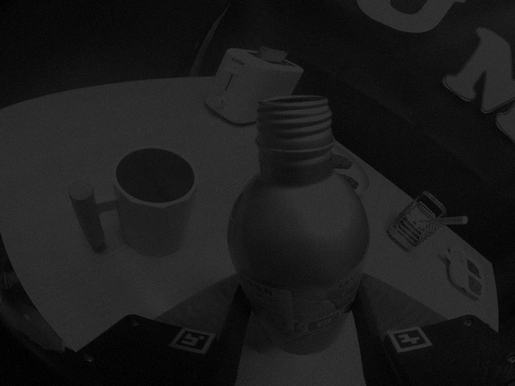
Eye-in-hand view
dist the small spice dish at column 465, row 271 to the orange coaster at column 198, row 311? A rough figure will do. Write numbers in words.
five hundred ten millimetres
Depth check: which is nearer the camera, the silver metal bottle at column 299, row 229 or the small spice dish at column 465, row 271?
the silver metal bottle
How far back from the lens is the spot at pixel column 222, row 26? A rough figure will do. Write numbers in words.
seven hundred ninety-three millimetres
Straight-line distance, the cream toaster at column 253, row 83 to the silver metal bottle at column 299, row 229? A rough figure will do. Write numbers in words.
four hundred forty-three millimetres
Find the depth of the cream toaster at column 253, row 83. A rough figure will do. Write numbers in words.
four hundred thirty-eight millimetres
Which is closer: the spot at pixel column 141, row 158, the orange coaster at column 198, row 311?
the orange coaster at column 198, row 311
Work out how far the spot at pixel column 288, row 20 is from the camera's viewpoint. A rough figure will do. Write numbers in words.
six hundred sixteen millimetres
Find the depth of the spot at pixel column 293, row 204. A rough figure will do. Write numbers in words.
eighty-one millimetres
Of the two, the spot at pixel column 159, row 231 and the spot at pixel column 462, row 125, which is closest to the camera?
the spot at pixel column 159, row 231
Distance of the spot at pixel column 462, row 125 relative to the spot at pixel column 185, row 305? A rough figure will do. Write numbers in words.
six hundred eighty-five millimetres
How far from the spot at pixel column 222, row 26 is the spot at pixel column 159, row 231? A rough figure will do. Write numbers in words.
one thousand twenty-five millimetres
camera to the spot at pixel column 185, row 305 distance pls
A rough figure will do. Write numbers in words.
one hundred eight millimetres
